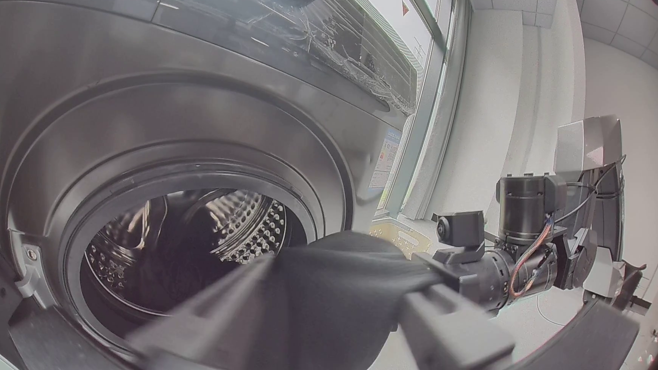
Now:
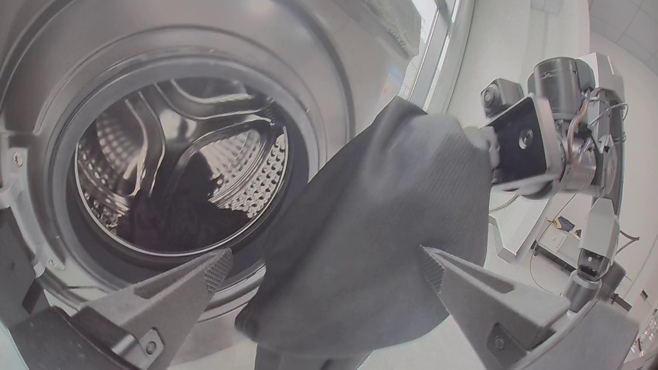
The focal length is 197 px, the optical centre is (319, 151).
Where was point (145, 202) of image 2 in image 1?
[150, 258]
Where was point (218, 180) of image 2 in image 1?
[222, 230]
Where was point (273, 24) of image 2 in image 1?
[258, 125]
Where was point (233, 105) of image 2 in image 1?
hidden
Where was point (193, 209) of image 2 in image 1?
[197, 268]
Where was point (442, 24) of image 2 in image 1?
[438, 52]
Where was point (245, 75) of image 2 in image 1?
[235, 180]
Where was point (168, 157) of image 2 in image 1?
[172, 212]
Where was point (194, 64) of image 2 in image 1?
[183, 179]
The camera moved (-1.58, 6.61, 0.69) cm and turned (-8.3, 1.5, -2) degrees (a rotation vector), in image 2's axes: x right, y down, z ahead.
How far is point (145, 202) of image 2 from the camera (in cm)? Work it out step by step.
In image 1: (150, 258)
Lens distortion: too large to triangulate
Depth ≈ 32.7 cm
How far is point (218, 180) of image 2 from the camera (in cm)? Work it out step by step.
In image 1: (222, 230)
Lens distortion: too large to triangulate
Depth ≈ 50.3 cm
